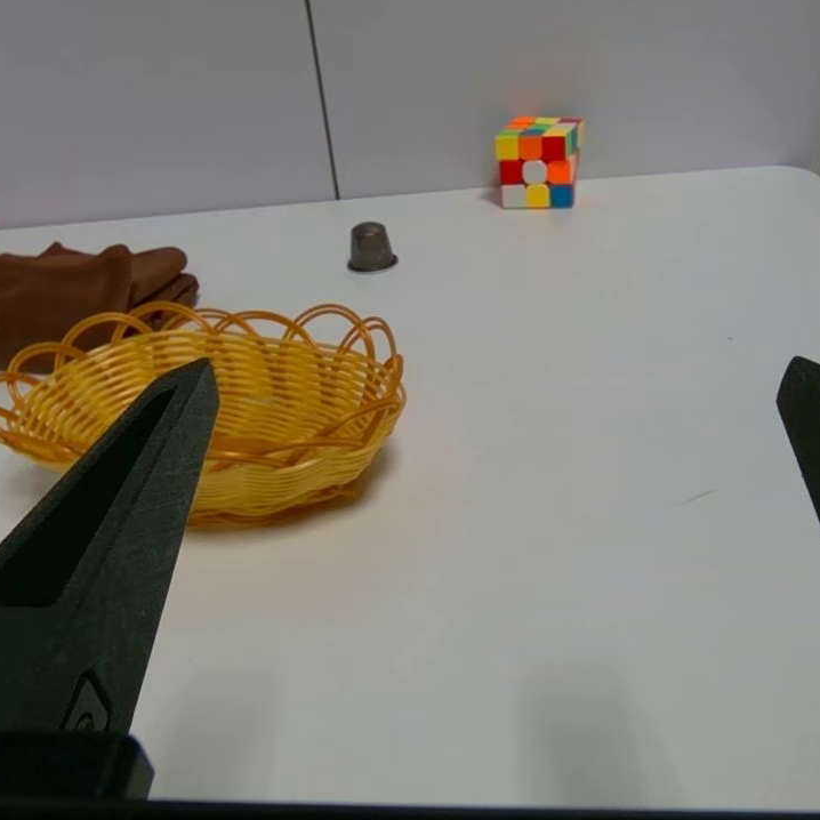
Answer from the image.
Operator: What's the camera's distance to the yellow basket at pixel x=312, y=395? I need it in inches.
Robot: About 13.4 in from the camera.
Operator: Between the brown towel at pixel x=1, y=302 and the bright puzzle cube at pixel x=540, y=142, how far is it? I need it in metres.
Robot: I'd say 0.383 m.
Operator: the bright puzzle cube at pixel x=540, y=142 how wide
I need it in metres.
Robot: Looks like 0.060 m.
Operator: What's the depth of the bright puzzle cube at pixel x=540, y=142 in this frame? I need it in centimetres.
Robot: The depth is 55.7 cm.
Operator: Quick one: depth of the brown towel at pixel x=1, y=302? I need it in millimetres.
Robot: It's about 433 mm away.
